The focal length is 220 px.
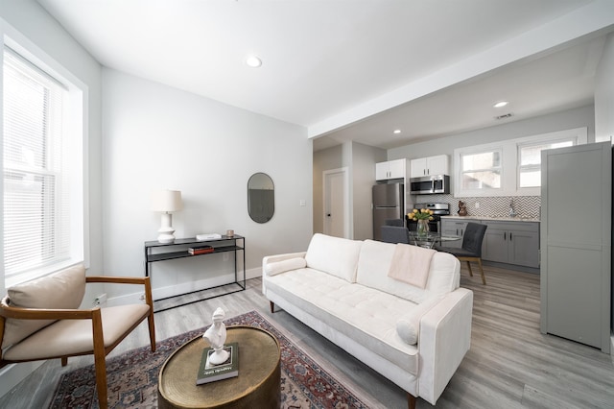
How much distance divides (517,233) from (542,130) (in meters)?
1.86

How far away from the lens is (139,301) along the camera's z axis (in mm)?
2674

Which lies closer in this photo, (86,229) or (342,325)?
(342,325)

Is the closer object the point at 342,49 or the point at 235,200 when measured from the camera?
the point at 342,49

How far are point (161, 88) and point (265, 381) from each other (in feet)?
11.0

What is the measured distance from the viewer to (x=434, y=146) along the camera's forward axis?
517 cm

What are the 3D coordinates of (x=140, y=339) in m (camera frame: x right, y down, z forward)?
(-1.49, 1.21, 1.98)

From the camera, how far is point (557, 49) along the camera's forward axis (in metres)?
1.85

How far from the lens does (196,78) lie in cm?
270

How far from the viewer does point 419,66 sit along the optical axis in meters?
2.43

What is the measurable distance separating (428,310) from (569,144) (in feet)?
15.0

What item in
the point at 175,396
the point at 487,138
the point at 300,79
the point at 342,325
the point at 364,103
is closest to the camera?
the point at 175,396

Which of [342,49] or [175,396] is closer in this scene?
[175,396]

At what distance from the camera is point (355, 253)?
231 centimetres

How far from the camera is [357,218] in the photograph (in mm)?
5336

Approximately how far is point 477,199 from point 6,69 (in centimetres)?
649

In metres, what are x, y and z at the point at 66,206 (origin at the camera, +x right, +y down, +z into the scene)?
(-2.32, 0.02, 2.14)

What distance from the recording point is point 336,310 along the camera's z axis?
1.64m

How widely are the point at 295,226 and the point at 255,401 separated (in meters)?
3.26

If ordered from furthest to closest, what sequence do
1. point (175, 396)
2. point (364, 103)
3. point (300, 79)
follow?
point (364, 103) → point (300, 79) → point (175, 396)

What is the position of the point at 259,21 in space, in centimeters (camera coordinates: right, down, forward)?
(-40, -152, 184)

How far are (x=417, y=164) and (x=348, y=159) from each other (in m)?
1.63

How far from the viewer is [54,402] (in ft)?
4.38
